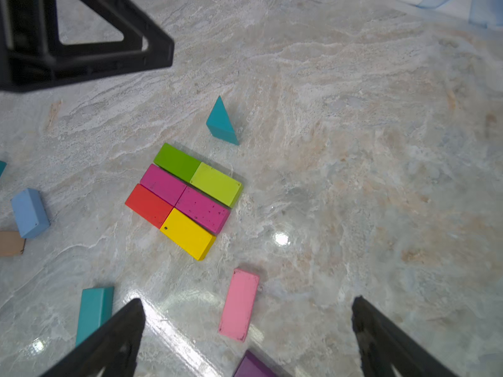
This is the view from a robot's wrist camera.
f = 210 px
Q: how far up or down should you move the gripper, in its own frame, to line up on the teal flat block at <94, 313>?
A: 0.136 m down
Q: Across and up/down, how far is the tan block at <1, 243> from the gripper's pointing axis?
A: 0.328 m left, 0.094 m down
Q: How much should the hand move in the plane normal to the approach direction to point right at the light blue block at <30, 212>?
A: 0.300 m left, 0.066 m down
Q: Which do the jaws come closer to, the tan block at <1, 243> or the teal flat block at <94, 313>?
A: The teal flat block
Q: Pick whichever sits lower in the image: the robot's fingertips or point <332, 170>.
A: The robot's fingertips
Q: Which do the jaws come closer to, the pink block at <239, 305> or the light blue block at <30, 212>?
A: The pink block
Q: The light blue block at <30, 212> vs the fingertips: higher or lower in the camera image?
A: Higher
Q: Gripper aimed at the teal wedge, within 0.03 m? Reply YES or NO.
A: NO
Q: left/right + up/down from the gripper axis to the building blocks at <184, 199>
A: 0.085 m left, 0.040 m down
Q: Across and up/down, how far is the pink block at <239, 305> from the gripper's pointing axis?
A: 0.014 m left, 0.114 m down
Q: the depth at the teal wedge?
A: 0.267 m
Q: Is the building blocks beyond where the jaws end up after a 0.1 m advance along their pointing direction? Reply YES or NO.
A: YES
